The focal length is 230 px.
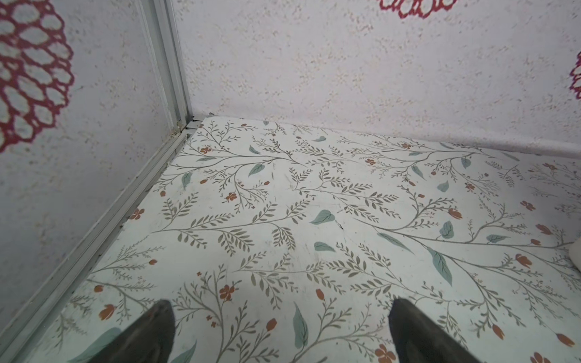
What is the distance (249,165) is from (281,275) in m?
0.166

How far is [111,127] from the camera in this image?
31.5cm

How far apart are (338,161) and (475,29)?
0.281m

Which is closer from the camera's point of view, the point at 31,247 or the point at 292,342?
the point at 292,342

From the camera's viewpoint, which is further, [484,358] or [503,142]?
[503,142]

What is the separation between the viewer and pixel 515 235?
0.928 feet

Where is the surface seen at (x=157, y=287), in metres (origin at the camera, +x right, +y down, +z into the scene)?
(-0.120, 0.090, 0.204)

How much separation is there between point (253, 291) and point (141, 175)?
28.4cm

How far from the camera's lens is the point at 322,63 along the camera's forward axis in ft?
1.308

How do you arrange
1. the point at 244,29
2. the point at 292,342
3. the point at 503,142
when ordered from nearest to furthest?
the point at 292,342 → the point at 244,29 → the point at 503,142

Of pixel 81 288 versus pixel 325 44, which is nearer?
pixel 81 288

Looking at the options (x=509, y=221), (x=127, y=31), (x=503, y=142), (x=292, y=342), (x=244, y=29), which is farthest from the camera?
(x=503, y=142)

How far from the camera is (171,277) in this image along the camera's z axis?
21.2 cm

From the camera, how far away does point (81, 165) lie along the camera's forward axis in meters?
0.275

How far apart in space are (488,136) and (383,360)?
46.9cm

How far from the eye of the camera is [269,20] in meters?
0.365

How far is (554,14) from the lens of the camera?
341 millimetres

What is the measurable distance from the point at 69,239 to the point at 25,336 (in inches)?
4.33

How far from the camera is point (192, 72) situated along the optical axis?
0.424m

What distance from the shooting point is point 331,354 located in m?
0.180

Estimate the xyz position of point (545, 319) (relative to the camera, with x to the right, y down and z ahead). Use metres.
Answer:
(0.232, 0.117, 0.214)

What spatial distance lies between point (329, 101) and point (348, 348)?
1.217 ft

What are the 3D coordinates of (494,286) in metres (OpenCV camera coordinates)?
(0.204, 0.098, 0.233)
